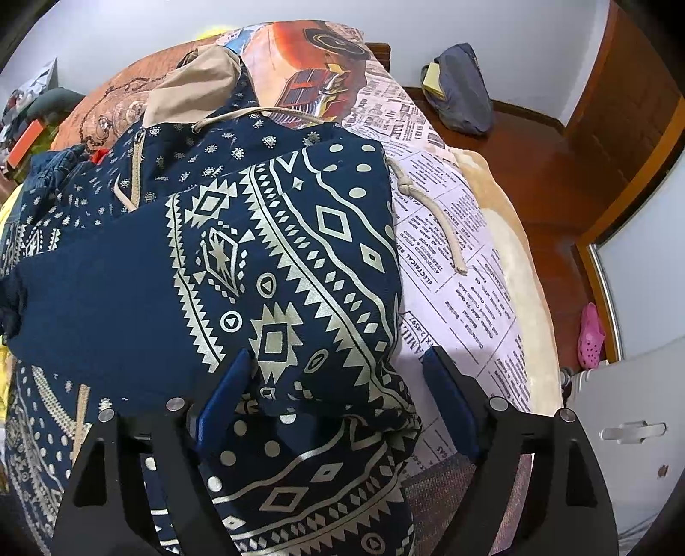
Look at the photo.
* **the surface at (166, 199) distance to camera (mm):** 156
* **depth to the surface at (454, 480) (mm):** 86
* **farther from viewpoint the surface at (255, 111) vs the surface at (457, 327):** surface at (255, 111)
